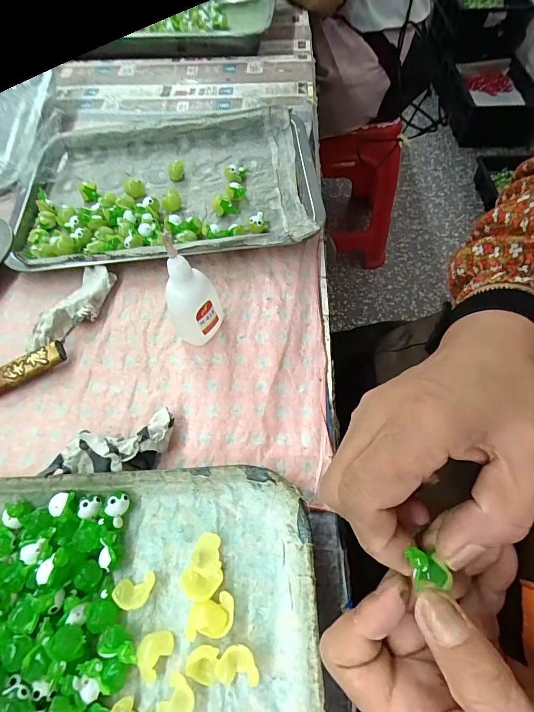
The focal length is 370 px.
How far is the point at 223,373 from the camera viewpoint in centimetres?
29.9

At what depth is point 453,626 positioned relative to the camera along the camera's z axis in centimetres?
15.2

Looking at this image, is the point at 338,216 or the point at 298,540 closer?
the point at 298,540

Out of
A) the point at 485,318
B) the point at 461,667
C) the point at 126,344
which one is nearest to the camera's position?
the point at 461,667

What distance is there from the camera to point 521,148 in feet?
4.71

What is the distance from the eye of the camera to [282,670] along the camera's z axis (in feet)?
0.67

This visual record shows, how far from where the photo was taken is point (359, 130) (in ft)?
2.79

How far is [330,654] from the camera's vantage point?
17.5 centimetres

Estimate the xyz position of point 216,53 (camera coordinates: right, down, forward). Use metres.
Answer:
(-0.073, -0.438, 0.528)

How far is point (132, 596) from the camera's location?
22.2 centimetres

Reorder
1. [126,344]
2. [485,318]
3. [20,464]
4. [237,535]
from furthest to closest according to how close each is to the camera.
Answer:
[126,344]
[20,464]
[237,535]
[485,318]

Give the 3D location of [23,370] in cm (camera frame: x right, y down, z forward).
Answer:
(-19.3, 1.1, 29.1)

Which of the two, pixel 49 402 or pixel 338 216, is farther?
pixel 338 216

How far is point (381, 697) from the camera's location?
16.4 cm

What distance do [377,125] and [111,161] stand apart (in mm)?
662

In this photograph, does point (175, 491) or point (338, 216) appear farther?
point (338, 216)

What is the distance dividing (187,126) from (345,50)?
17.37 inches

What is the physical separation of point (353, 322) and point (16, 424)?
99.7 cm

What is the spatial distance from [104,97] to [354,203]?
0.99 meters

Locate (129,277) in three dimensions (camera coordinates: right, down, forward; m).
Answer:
(-0.132, -0.075, 0.352)

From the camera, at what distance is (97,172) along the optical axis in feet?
1.40

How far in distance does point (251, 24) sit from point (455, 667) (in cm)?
85.4

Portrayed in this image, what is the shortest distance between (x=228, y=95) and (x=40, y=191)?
277 mm
